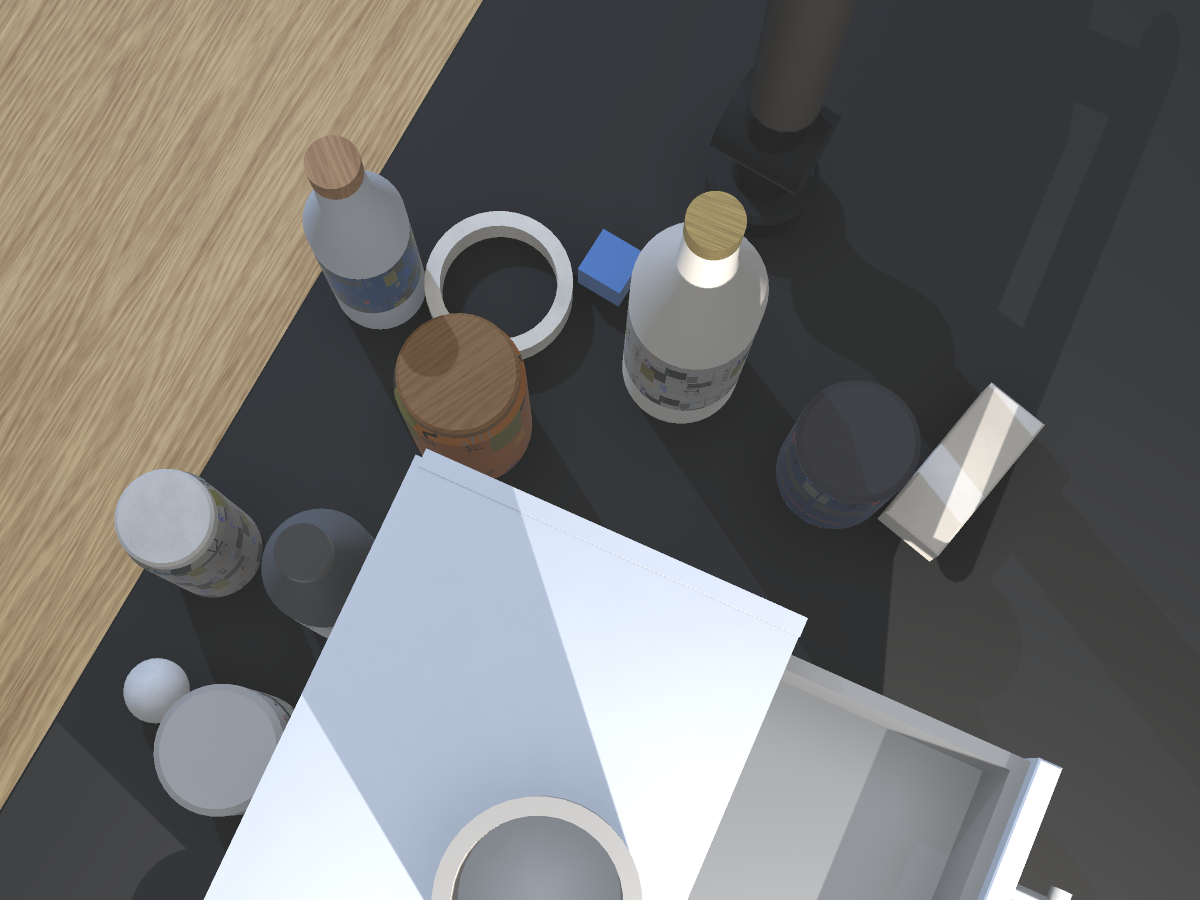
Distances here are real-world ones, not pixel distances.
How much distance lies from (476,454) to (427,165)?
24.0 centimetres

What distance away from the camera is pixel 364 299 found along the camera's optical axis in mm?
1069

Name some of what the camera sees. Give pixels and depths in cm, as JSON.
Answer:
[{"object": "can", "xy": [847, 454], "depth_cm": 101.5}, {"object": "jar", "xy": [465, 392], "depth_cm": 97.7}]

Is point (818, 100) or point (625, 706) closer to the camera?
point (625, 706)

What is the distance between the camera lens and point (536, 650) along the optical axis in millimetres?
833

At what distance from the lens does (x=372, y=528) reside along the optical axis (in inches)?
43.87

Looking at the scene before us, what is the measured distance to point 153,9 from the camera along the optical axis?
202.8 centimetres

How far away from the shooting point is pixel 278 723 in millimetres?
985

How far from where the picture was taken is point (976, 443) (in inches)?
43.22

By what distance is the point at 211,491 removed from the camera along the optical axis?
0.989m

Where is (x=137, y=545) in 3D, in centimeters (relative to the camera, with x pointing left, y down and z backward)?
(25.7, 5.3, -96.5)

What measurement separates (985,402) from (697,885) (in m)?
0.382

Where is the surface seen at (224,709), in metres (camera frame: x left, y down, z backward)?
(0.212, 0.147, -0.983)

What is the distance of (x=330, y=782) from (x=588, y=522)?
0.569 ft

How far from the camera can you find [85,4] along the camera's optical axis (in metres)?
2.028

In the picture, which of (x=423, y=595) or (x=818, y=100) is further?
(x=818, y=100)

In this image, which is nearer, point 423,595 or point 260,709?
point 423,595

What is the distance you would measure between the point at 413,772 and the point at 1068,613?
48.5cm
